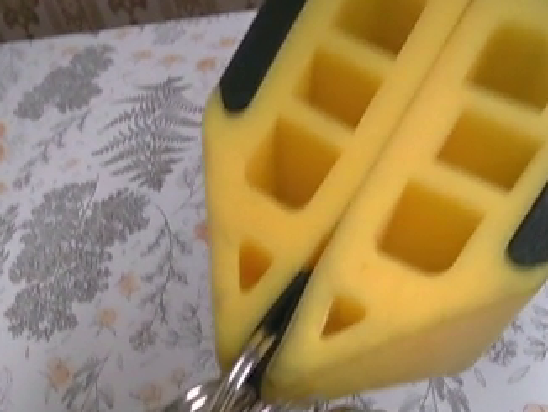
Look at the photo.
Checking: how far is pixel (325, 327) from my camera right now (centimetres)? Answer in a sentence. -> The z-distance from the camera to pixel (325, 327) is 8.5 centimetres.
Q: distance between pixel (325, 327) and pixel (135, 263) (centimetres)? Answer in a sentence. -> Taking depth into account, pixel (325, 327) and pixel (135, 263) are 37.2 centimetres apart.
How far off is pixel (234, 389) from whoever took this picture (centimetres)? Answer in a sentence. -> In this image, the depth of pixel (234, 389) is roughly 8.4 centimetres.
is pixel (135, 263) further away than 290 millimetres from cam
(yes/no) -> Yes.
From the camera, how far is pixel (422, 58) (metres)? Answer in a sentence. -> In this image, the depth of pixel (422, 58) is roughly 0.088 metres.
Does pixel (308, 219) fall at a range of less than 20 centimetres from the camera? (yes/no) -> Yes.
